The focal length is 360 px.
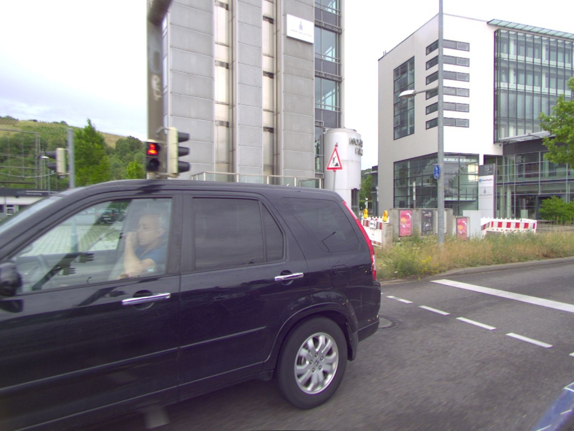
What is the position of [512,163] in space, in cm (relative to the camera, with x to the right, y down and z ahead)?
(2738, -612, 4306)

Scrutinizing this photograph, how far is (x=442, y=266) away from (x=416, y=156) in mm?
39302

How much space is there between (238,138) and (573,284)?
16852 mm

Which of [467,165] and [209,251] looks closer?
[209,251]

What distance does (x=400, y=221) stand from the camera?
11988 millimetres

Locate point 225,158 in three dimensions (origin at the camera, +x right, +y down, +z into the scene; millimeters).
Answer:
(-3729, -3355, 21637)

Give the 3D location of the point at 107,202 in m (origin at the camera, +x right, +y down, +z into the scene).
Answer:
(-1.02, -0.07, 2.04)

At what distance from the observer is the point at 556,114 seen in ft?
57.3

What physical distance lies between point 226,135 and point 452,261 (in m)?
15.9

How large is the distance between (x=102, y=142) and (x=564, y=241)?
107 feet

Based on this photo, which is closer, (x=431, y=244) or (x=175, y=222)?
(x=175, y=222)

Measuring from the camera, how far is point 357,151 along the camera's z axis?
2514 centimetres

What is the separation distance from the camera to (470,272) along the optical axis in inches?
343

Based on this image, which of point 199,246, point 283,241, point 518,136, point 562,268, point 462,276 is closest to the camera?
point 283,241

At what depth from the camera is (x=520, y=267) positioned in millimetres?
9544

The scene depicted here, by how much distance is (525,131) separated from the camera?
39360mm

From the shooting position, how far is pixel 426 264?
852 cm

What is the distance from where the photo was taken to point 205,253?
12.4 ft

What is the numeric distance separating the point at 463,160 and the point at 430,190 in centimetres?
725

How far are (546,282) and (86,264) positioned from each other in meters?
8.46

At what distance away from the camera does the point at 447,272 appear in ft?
27.8

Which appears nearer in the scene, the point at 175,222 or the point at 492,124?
the point at 175,222

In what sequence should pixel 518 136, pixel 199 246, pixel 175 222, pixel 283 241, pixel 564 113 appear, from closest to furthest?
1. pixel 175 222
2. pixel 283 241
3. pixel 199 246
4. pixel 564 113
5. pixel 518 136
